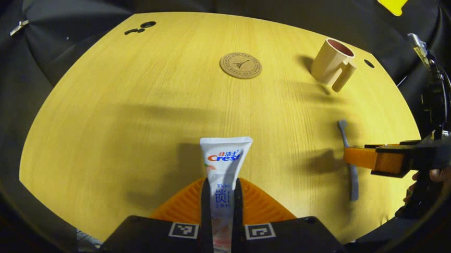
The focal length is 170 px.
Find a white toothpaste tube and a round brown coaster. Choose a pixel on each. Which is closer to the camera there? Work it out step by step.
White toothpaste tube: pixel (223, 166), depth ≈ 13.2 cm
Round brown coaster: pixel (240, 65), depth ≈ 33.2 cm
Depths: 13.2 < 33.2
Answer: white toothpaste tube
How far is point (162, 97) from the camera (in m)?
0.258
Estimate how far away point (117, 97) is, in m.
0.243
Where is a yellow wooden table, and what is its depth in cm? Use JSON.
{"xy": [126, 115], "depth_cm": 22.6}
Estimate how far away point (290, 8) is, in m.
0.436
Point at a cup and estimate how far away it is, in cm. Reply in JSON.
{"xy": [332, 61], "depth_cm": 27.5}
